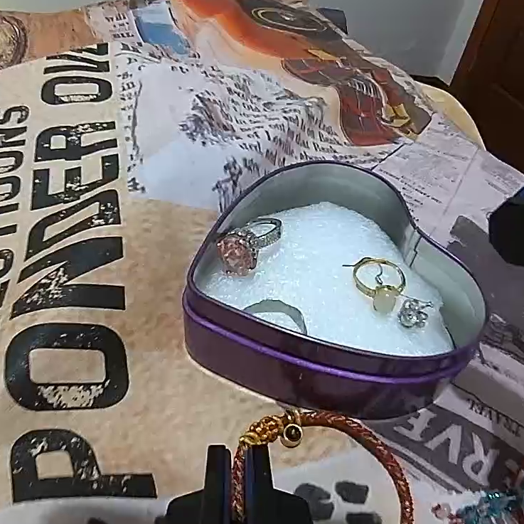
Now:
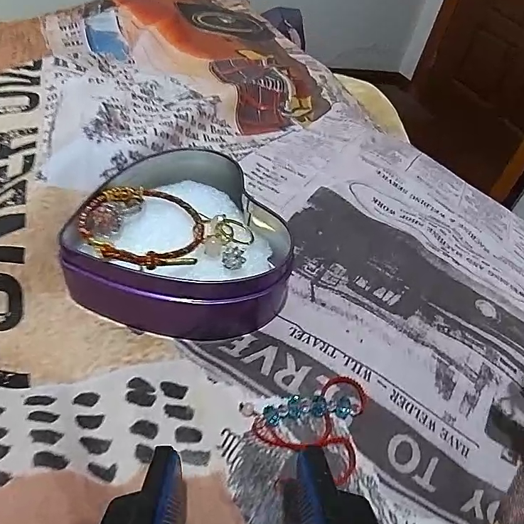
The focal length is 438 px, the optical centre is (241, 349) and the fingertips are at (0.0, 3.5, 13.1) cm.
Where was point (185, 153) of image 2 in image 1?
[319, 167]
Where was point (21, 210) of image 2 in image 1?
[115, 233]
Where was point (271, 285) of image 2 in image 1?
[465, 354]
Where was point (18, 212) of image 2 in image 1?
[110, 236]
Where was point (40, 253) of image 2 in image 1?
[145, 295]
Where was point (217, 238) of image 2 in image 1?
[391, 286]
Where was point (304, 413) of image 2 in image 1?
[500, 510]
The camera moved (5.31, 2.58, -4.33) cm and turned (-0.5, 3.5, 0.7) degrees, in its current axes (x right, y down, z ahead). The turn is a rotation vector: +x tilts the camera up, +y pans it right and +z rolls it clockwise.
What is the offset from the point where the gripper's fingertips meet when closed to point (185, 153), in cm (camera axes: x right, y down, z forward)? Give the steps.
In image 1: (319, 167)
Lens distortion: too large to triangulate
Depth by eye ~ 21.3 cm
Right of the camera ~ -3.0 cm
Down from the camera ~ -10.3 cm
Offset = (right, down, depth) - fingertips = (-3.0, -10.3, 21.3) - (0.0, 3.5, 13.1) = (-3.0, -13.8, 8.2) cm
Between the fingers? no
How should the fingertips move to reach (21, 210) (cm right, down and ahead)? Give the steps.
In image 1: (115, 233)
Lens distortion: too large to triangulate
Depth by eye ~ 18.6 cm
Right of the camera ~ -10.7 cm
Down from the camera ~ -6.7 cm
Offset = (right, down, depth) - fingertips = (-10.7, -6.7, 18.6) - (0.0, 3.5, 13.1) = (-10.7, -10.2, 5.5) cm
Between the fingers? no
